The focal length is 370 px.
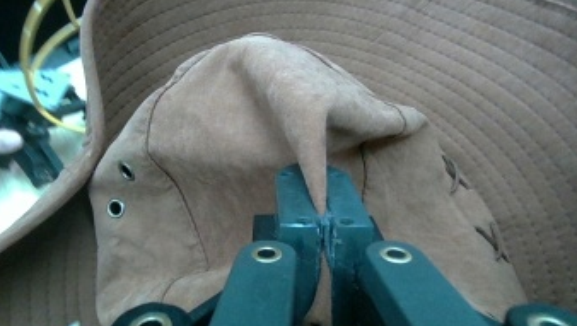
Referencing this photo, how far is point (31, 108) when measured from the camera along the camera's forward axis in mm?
397

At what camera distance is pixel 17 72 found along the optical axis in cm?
39.1

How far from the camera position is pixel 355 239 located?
0.079 metres

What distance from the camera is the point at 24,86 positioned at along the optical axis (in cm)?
38.3

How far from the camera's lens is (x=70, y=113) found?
45.2 cm

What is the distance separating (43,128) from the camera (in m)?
0.415

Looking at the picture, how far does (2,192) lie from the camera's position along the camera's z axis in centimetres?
45.5

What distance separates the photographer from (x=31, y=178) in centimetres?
41.5
